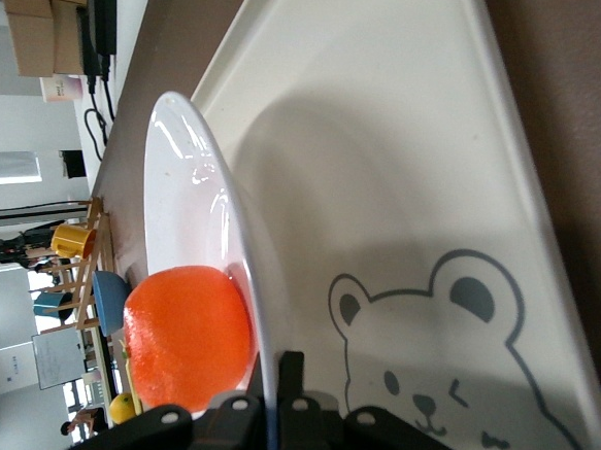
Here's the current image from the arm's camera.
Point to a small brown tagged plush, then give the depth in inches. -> Not visible
Find a plate. Give the pixel, then the depth in inches. -> (198, 178), 8.9 in
Quick one: depth of the orange? -> 6.6 in
Can you tell how far the surface at (133, 425) is from the camera? -> 4.2 in
